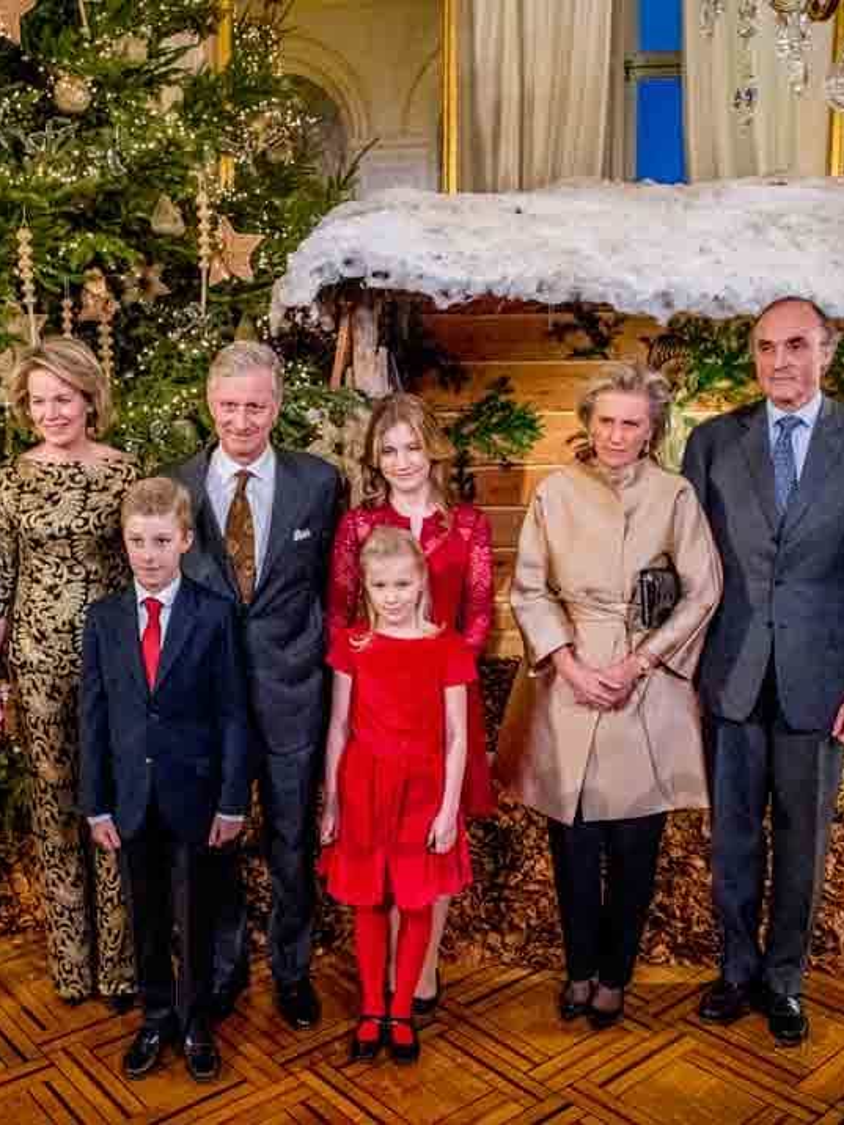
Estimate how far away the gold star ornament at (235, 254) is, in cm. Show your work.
Opposite edges: (223, 216), (223, 281)
True size ≈ 21.4 cm
Size in pixels = 281 - 216 = 65 px
Focal length ≈ 1210 px
Depth = focal length · true size / size in pixels = 1210 · 21.4 / 65 = 398.4 cm
